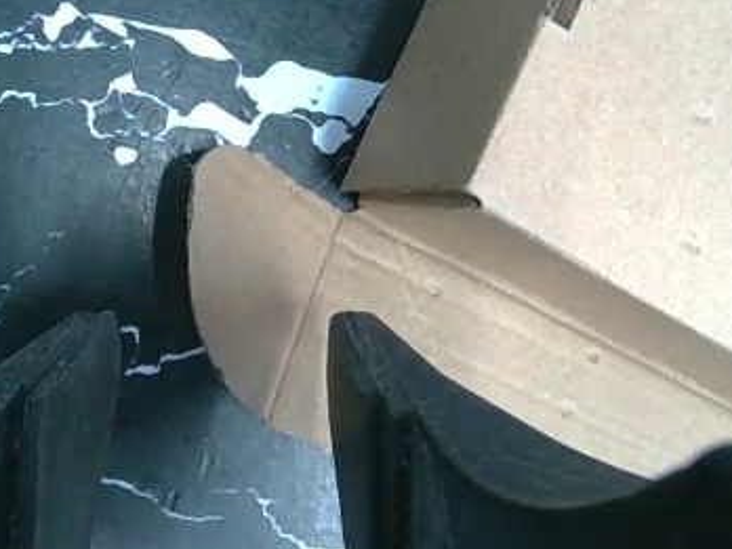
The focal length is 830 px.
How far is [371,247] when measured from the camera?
0.168 metres

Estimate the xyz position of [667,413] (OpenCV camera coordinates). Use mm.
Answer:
(62, 29, 183)

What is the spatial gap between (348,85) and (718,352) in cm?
8.7

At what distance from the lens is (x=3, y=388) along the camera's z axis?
9.7 centimetres

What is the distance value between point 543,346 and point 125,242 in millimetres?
87

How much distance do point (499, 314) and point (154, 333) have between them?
70mm

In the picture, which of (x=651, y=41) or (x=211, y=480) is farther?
(x=211, y=480)

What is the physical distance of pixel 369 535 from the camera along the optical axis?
0.103 metres

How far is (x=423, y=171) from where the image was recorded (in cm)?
14.2

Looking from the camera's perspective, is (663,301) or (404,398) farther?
(663,301)

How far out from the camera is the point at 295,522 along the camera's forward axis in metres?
0.181

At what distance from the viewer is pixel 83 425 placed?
119 millimetres

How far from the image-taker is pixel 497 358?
0.564ft

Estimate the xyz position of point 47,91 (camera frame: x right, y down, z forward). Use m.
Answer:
(-0.061, -0.035, 0.150)

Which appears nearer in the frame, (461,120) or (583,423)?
(461,120)

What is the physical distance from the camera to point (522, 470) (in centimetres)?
7.5

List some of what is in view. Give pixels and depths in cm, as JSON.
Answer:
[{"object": "carton", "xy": [680, 41], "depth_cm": 14.1}]

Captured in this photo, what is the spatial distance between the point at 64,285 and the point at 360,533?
8.1 centimetres
